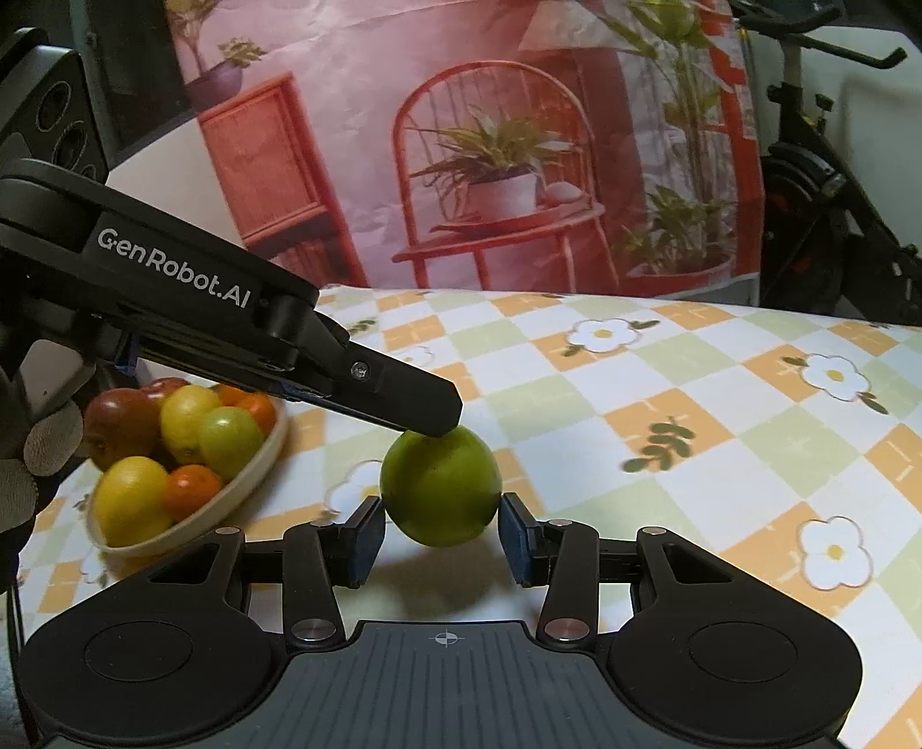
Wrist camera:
- right or left: where does the cream bowl located at column 254, row 479 have to go to get to the round green fruit located at column 441, row 490?
- right
- Does the width of the round green fruit located at column 441, row 490 fall short of 3 in? (Y/N)
- Y
- To be at the round green fruit located at column 441, row 490, must the cream bowl located at column 254, row 479 go farther from the camera or closer to it?
- closer
